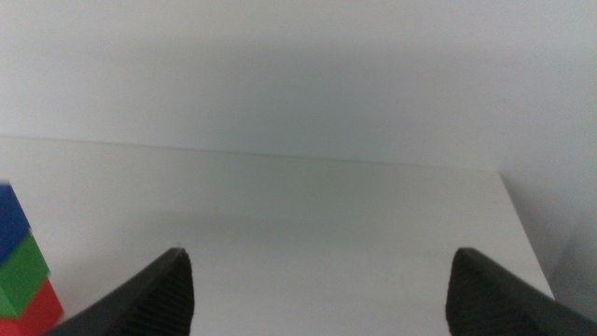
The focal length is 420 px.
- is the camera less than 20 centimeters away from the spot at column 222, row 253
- No
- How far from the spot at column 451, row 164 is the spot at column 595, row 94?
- 19.9 centimeters
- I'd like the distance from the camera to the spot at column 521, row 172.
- 62.1 centimeters
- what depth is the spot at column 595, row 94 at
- 54.6 centimeters
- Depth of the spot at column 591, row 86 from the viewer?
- 54.0 centimeters
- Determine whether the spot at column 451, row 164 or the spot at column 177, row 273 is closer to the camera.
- The spot at column 177, row 273
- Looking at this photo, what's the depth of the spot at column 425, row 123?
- 59.9 centimeters
